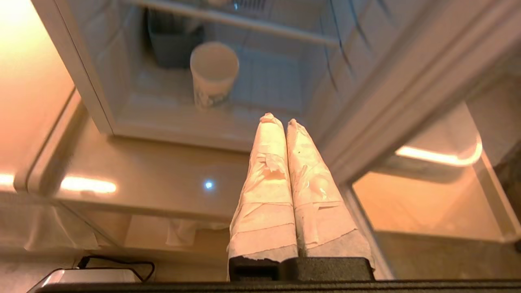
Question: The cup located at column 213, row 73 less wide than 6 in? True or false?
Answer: True

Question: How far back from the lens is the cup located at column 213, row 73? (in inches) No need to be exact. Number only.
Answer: 15

